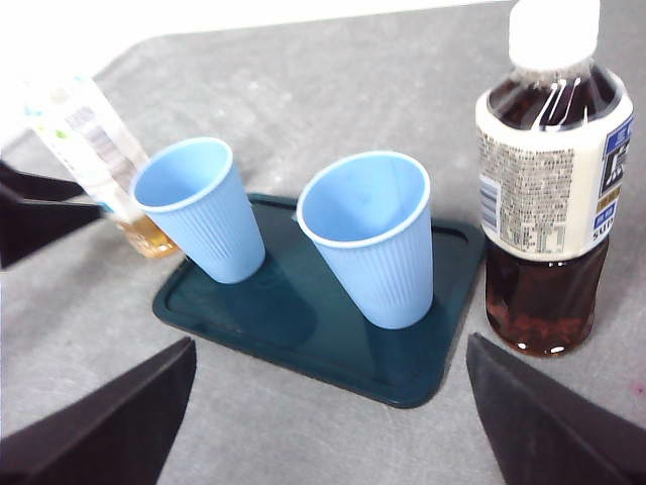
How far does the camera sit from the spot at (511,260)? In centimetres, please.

23.4

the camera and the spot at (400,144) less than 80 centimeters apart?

Yes

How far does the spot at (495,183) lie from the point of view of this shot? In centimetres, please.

20.5

